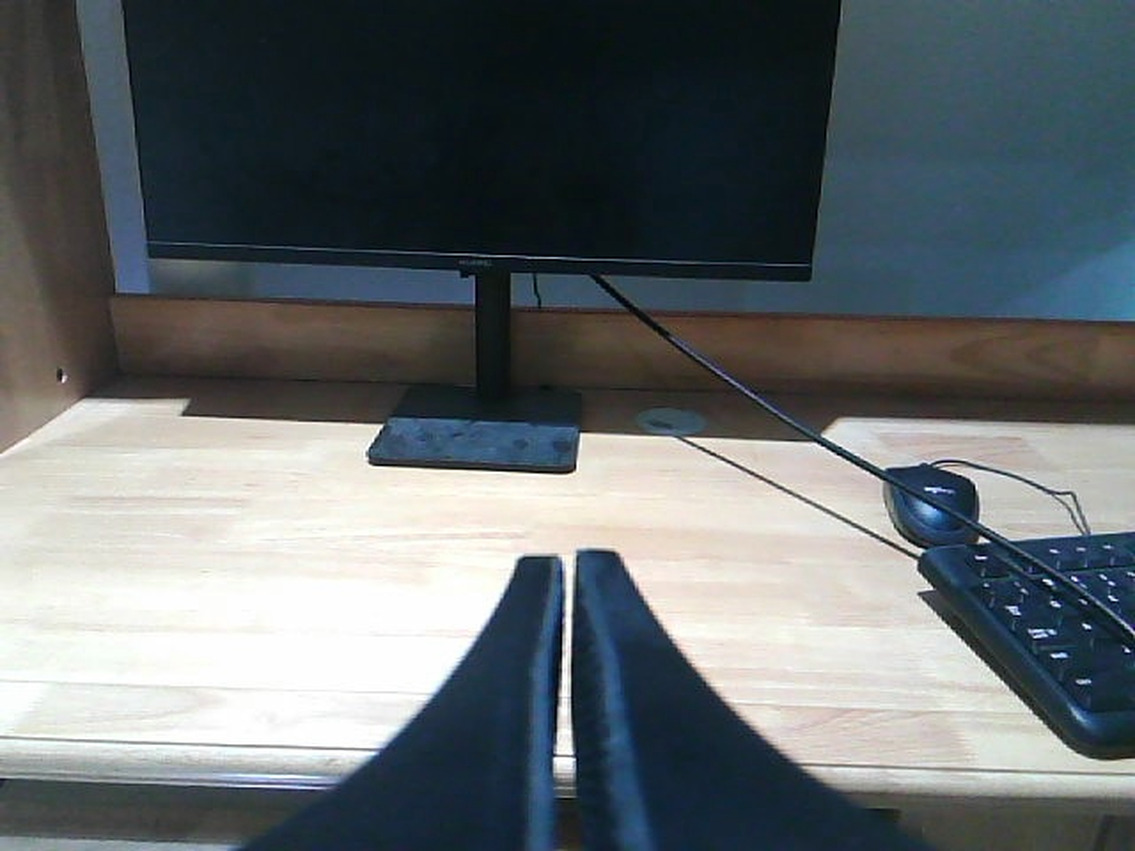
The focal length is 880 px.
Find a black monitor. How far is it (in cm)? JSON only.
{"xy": [481, 133], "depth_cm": 67.5}
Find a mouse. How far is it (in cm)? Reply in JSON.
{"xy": [931, 502], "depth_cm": 57.6}
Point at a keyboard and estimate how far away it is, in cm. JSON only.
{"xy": [1056, 621], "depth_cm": 49.0}
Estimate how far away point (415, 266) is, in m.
0.708
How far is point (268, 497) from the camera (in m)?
0.659
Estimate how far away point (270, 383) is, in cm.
88.6
